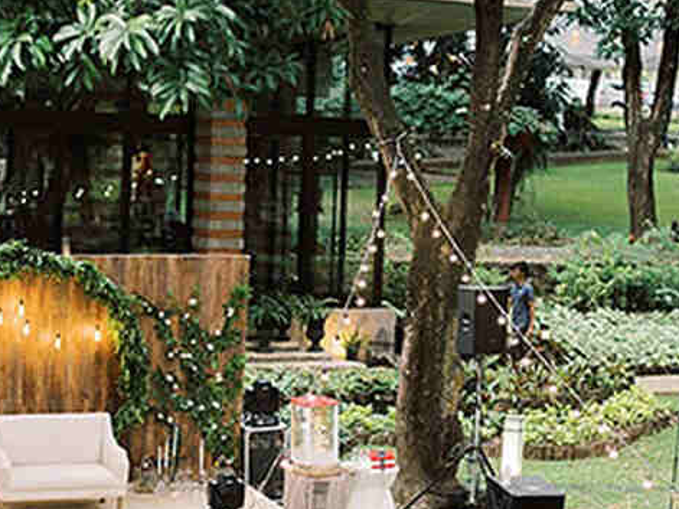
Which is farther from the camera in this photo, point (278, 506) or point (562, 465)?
point (562, 465)

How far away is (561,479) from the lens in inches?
792

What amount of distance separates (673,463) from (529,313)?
4.43 meters

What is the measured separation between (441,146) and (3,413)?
27.1 m

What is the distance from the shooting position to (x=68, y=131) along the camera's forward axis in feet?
77.5

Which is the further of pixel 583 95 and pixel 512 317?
pixel 583 95

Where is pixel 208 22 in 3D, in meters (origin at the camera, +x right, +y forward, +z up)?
(-0.66, 10.53, 1.17)

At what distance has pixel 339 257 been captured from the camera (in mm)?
25706

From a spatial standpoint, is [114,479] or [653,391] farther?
[653,391]

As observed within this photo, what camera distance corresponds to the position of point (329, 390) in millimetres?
22100

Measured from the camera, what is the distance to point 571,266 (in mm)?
29030

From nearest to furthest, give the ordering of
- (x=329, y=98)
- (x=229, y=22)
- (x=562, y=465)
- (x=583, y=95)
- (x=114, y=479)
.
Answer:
(x=229, y=22) → (x=114, y=479) → (x=562, y=465) → (x=329, y=98) → (x=583, y=95)

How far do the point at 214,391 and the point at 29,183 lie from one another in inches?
248

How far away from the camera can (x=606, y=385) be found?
23314mm

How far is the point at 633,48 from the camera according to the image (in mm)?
35362

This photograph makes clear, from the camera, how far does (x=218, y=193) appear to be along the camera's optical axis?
24019 millimetres

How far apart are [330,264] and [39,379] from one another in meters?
8.49

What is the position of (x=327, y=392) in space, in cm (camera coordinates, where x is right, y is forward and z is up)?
(-12, 2200, -147)

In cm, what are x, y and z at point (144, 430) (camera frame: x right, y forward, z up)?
(-171, 1812, -154)

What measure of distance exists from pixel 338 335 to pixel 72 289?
23.5 ft

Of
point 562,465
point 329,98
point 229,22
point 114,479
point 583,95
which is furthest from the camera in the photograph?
point 583,95

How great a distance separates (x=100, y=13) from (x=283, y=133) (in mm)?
14383

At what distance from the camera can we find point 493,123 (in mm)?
17671
